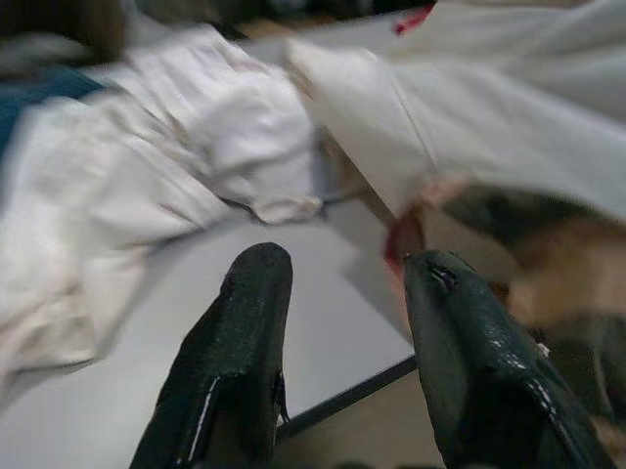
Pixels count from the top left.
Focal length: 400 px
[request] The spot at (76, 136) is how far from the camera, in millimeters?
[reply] 286 mm.
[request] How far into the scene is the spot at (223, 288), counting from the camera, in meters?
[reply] 0.074 m.
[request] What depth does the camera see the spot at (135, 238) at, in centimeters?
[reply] 27.9 cm.
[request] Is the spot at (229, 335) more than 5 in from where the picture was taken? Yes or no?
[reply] No.
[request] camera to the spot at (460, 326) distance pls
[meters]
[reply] 0.065 m.
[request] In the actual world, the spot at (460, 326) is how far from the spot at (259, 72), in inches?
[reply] 13.1 in.
